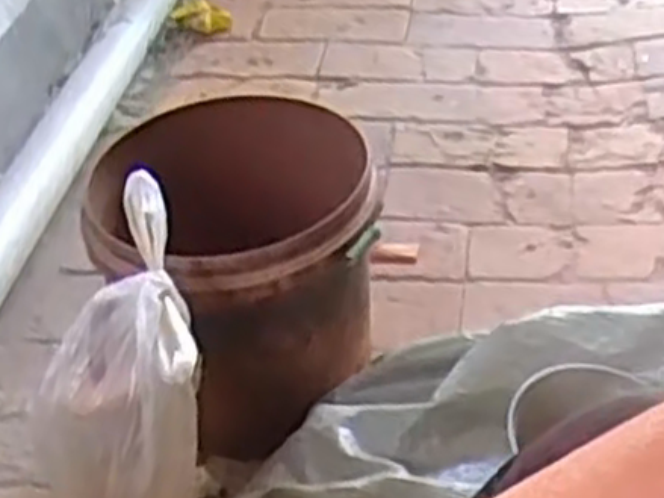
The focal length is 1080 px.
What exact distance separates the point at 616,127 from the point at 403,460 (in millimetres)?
735

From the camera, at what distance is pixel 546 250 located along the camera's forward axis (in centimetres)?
124.9

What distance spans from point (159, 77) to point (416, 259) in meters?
0.499

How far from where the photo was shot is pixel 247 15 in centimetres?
165.0

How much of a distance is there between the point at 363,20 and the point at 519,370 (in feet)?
2.820

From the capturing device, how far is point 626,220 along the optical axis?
127.4 cm

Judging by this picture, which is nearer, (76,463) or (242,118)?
(76,463)

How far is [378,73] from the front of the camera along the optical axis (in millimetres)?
1543

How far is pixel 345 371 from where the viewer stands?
0.992 metres

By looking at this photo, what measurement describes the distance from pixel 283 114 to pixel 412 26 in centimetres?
68.2

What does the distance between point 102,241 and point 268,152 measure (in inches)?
7.31

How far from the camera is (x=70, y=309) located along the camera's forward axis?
1.214 meters

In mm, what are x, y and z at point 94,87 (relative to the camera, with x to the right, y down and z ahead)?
(-307, -210, 1425)

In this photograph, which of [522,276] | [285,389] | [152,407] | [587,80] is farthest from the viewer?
[587,80]

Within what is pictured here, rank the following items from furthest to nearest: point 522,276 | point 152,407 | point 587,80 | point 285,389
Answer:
point 587,80
point 522,276
point 285,389
point 152,407

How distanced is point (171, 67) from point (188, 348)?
824 millimetres

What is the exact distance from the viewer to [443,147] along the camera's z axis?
55.65 inches

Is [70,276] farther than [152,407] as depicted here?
Yes

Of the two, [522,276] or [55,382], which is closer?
[55,382]

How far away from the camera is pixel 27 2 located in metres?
1.292

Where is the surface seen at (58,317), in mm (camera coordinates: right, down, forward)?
(-298, 74, 1205)

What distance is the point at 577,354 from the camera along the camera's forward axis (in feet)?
2.968

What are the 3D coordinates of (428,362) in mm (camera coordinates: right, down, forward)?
(85, 99, 946)
